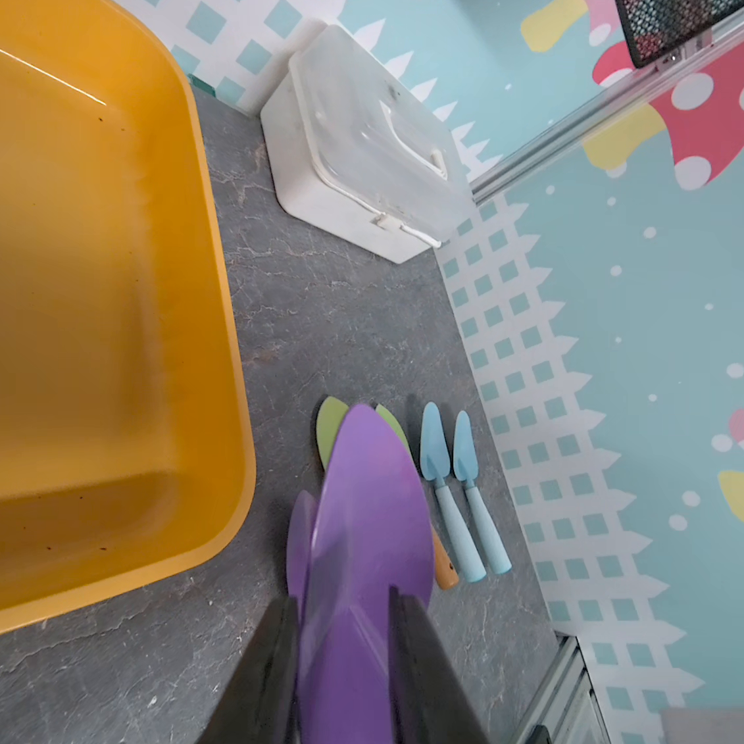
Query: Report the distance the wooden handle at (447, 579) lies ahead of the fingertips along the gripper's heading.
a: 25.4 cm
b: 47.3 cm
Result: a
Query: Should the hand be moved left or right to match up with the wooden handle at (447, 579)?
a: left
b: right
Result: b
